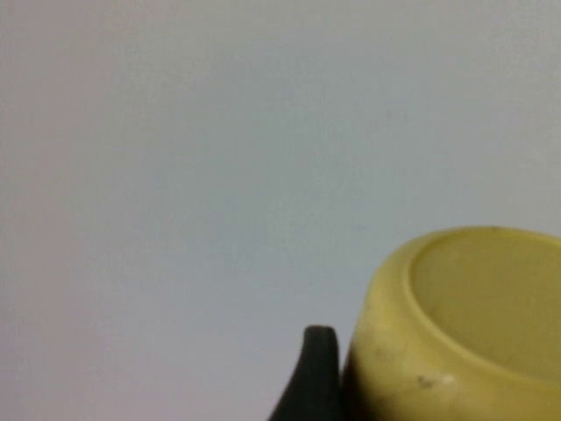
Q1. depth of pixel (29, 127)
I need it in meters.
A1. 0.446 m

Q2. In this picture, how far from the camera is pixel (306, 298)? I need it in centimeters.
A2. 47.1 cm

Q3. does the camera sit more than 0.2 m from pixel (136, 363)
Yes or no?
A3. yes

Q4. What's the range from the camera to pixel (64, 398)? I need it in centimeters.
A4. 52.8 cm

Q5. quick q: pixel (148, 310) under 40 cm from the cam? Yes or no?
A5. no

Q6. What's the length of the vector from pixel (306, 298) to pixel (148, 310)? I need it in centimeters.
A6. 14.6 cm

